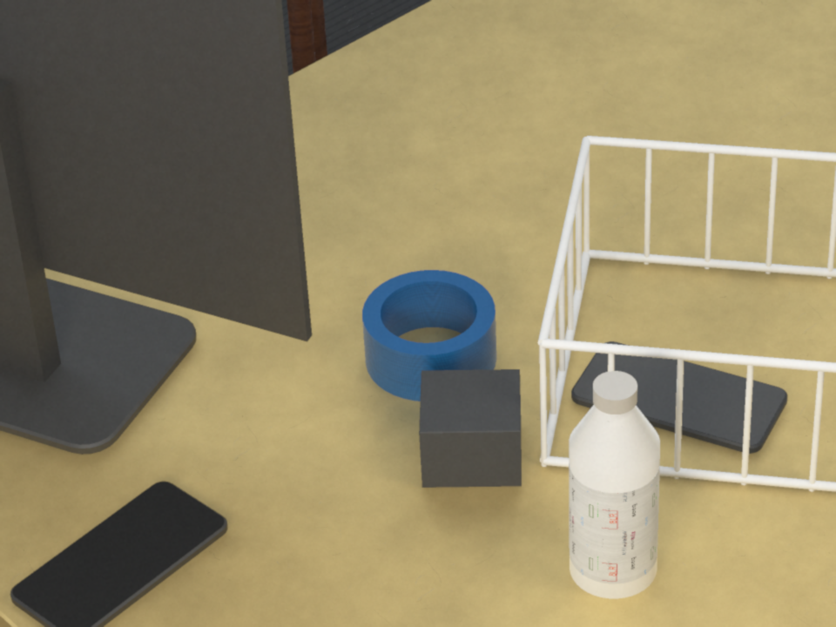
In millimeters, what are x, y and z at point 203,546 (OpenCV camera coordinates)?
(-157, 170, 1813)

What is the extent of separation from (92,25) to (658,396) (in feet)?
1.718

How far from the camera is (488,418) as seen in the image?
6.004ft

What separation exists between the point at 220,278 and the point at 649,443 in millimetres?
353

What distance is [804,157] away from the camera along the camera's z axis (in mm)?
1954

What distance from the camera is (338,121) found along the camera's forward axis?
87.75 inches

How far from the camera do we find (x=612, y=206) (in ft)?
6.937

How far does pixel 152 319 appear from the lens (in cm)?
200.9

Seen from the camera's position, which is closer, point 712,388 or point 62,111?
point 62,111

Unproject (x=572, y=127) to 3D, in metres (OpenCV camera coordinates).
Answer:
(0.138, -0.165, 2.206)

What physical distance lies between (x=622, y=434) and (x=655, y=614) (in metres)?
0.151

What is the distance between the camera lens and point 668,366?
1940 mm

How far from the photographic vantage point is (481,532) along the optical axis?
1.819 metres

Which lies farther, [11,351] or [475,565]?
[11,351]

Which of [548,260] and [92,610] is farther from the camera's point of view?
[548,260]

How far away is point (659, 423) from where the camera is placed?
1.892 m

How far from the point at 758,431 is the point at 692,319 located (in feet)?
0.491
